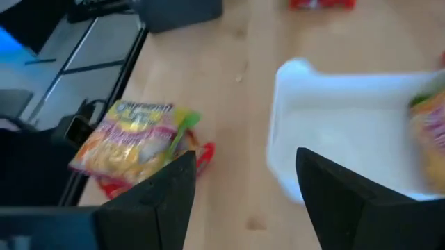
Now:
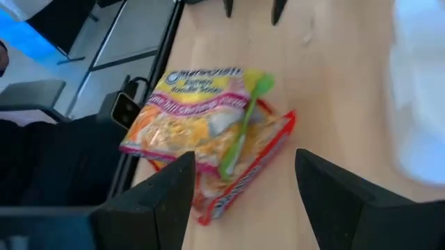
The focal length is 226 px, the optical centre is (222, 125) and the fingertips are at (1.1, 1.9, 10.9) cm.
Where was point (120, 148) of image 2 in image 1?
[68, 167]
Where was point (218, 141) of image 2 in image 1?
[144, 167]
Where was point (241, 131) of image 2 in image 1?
[165, 158]
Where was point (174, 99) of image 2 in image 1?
[118, 127]
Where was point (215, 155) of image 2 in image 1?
[140, 178]
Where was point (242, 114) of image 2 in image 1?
[167, 144]
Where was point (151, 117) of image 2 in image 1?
[98, 141]
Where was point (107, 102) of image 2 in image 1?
[62, 124]
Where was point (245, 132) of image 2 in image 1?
[169, 159]
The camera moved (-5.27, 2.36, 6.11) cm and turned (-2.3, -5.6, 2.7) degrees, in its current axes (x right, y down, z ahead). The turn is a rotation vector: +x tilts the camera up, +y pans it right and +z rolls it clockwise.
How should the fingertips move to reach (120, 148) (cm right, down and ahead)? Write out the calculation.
Same point in image 1: (68, 167)
Lens distortion: small, but there's too little parallax to triangulate reliably
Depth ≈ 23.3 cm
Right of the camera ≈ -10.6 cm
Down from the camera ≈ 2.5 cm
Offset = (right, down, depth) - fingertips = (-10.6, 2.5, 23.3) - (1.1, 1.9, 10.9) = (-11.7, 0.6, 12.4) cm
Between the fingers? no
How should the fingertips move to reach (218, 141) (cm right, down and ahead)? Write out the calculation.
Same point in image 1: (144, 167)
Lens distortion: small
Corrected for the turn = (144, 167) rotated by (2.3, 5.6, -2.7) degrees = (170, 160)
Shift in x = 170 - 218 = -48 px
Pixels from centre = 170 - 222 = -52 px
Depth = (focal length * move right - pixels from centre * move ahead) / shift = (226 * (-5.27) - (-52) * 6.11) / (-48) = (-1191.02 - (-317.72)) / (-48) = -873.3 / (-48) = 18.2 cm
Right of the camera = (x - centre x) * depth / focal length = (218 - 222) * 18.2 / 226 = -0.3 cm
Down from the camera = (y - centre y) * depth / focal length = (141 - 125) * 18.2 / 226 = 1.3 cm
Offset = (right, down, depth) - fingertips = (-0.3, 1.3, 18.2) - (1.1, 1.9, 10.9) = (-1.4, -0.6, 7.3) cm
Between the fingers? no
